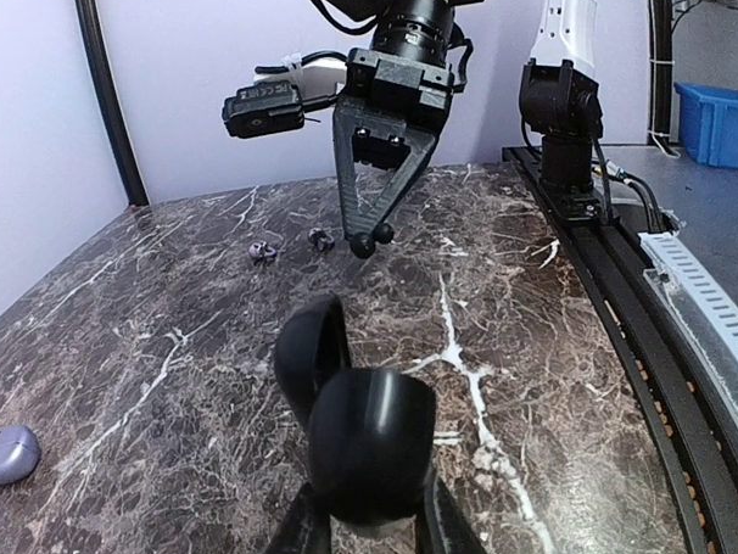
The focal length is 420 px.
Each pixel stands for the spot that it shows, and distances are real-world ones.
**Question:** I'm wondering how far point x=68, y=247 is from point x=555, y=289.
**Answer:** 739 mm

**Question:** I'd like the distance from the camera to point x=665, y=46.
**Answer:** 493 mm

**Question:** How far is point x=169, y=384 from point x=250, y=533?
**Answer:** 146 mm

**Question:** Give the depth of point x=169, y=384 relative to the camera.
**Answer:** 281 mm

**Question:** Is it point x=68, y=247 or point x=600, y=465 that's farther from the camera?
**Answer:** point x=68, y=247

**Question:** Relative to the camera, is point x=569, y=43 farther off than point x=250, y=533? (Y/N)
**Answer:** Y

